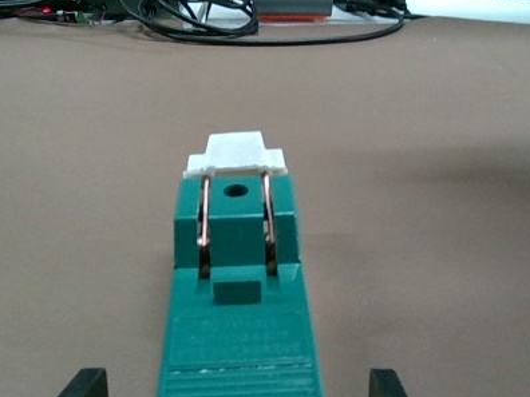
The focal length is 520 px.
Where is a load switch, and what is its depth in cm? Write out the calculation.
Pixel: (240, 356)
Endpoints: (166, 330), (312, 330)
Span in pixels = 312 − 166 = 146 px
True span ≈ 4.2 cm
Distance from the camera = focal length × true span ÷ span in pixels = 520 × 4.2 ÷ 146 = 15.0 cm
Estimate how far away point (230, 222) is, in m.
0.17
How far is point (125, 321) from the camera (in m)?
0.20
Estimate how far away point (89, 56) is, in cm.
46.7
